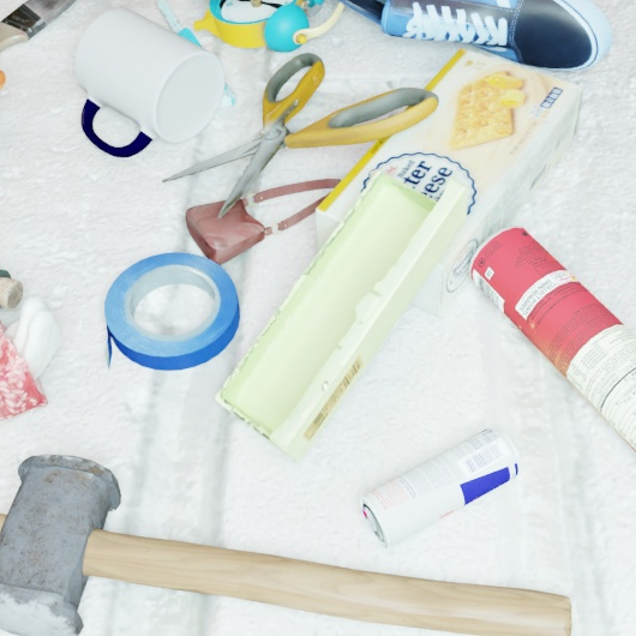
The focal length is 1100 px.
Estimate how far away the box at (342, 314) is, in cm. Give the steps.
Edges: (455, 179), (269, 440)
Actual size across the line of sight ≈ 19.7 cm
Size in pixels = √((455 − 269)² + (440 − 179)²) = 320 px
Depth = focal length × actual size / size in pixels = 1100 × 19.7 / 320 = 67.7 cm
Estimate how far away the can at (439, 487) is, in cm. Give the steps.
Edges: (369, 527), (513, 447)
Actual size across the line of sight ≈ 9.6 cm
Size in pixels = √((513 − 369)² + (527 − 447)²) = 165 px
Depth = focal length × actual size / size in pixels = 1100 × 9.6 / 165 = 64.0 cm
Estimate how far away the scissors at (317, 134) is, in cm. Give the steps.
Edges: (216, 209), (437, 103)
Actual size across the line of sight ≈ 18.9 cm
Size in pixels = √((437 − 216)² + (209 − 103)²) = 245 px
Depth = focal length × actual size / size in pixels = 1100 × 18.9 / 245 = 84.9 cm
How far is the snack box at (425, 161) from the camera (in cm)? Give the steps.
Edges: (580, 98), (415, 302)
Actual size across the line of sight ≈ 19.1 cm
Size in pixels = √((580 − 415)² + (302 − 98)²) = 262 px
Depth = focal length × actual size / size in pixels = 1100 × 19.1 / 262 = 80.2 cm
